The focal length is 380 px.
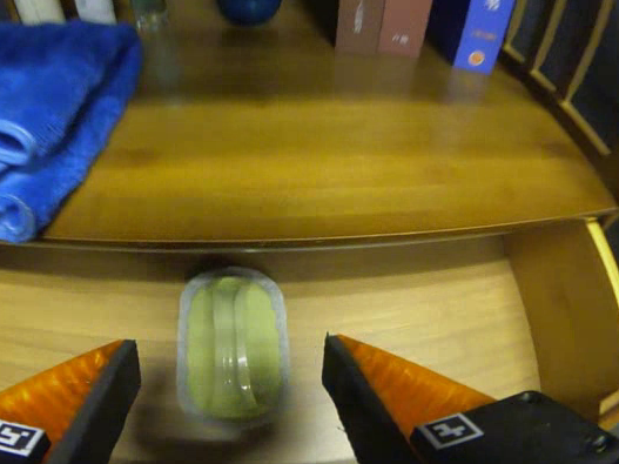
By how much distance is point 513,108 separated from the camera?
263 millimetres

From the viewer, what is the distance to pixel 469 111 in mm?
253

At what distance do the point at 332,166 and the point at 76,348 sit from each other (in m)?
0.227

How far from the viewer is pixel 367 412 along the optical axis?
10.0 centimetres

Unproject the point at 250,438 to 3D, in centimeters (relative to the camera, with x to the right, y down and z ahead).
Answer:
(-3.0, 15.8, 21.8)

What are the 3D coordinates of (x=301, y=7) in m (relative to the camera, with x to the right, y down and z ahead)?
(0.003, -0.262, 0.334)

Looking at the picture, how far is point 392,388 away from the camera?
0.356 ft

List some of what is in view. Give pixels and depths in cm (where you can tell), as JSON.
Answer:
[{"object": "table", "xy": [317, 157], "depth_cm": 21.1}, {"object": "clear box", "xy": [233, 347]}, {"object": "open drawer", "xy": [598, 298]}]

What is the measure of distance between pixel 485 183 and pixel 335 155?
0.094 metres

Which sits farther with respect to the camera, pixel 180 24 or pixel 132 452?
pixel 180 24

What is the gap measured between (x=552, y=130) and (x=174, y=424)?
36.5 centimetres

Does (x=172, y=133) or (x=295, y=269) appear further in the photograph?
(x=295, y=269)

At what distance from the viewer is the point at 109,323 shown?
0.244 m

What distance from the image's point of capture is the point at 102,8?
0.853ft

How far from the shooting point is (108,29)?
0.183 m

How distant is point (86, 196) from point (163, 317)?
0.120m

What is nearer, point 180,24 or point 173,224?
point 173,224

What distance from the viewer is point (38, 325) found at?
0.232 metres
